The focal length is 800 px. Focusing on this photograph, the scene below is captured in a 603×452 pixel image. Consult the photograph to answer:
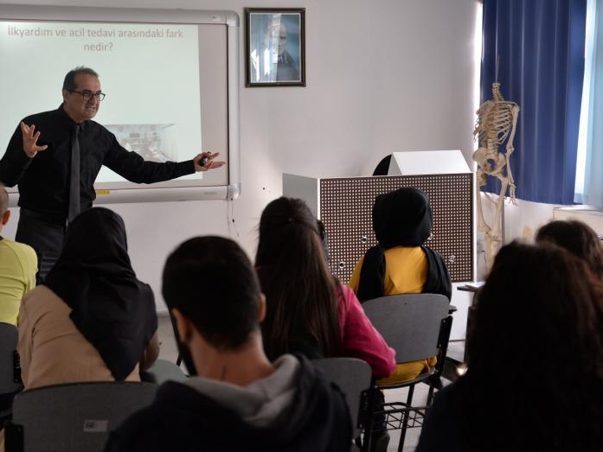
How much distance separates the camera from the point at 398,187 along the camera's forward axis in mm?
4278

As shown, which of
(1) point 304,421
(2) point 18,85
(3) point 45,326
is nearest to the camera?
(1) point 304,421

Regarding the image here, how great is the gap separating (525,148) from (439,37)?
1.22m

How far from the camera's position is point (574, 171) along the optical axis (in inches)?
216

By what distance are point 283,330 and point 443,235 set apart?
95.0 inches

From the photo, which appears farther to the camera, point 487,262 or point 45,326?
point 487,262

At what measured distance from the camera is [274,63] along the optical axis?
20.1 feet

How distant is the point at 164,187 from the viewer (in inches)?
231

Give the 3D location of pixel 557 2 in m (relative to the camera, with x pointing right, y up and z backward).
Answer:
(1.76, 1.54, -5.51)

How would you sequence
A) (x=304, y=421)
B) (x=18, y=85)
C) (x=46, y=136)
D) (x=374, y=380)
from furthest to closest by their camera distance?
1. (x=18, y=85)
2. (x=46, y=136)
3. (x=374, y=380)
4. (x=304, y=421)

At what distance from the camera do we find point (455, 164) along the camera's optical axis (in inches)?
214

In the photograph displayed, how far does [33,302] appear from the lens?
2049mm

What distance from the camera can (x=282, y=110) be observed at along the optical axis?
20.4 feet

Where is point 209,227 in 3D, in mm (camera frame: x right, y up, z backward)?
(-711, -13, -6165)

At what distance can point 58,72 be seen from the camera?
5553mm

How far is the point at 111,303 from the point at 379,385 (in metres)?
1.24

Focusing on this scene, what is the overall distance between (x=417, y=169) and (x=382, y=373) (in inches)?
118

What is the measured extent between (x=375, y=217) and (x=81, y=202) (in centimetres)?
161

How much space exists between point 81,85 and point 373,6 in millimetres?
3015

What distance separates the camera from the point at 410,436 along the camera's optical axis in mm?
3559

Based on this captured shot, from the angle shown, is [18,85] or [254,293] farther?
[18,85]

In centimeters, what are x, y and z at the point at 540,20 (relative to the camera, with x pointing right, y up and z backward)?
(170, 146, -570)

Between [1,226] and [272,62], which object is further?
[272,62]
